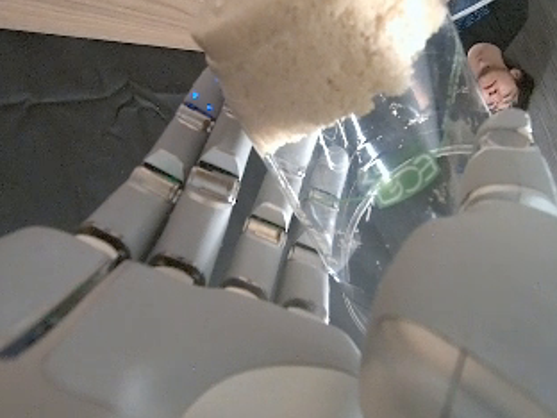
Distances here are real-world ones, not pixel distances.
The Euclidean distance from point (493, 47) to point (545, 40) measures 0.205 metres.
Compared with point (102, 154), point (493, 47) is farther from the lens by 1.072 metres.
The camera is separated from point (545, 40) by 1.534 metres.
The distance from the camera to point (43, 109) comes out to 0.450 metres.
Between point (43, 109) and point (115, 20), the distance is 0.144 metres.
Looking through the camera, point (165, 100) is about 0.554 metres away.
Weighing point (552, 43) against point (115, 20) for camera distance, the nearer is point (115, 20).
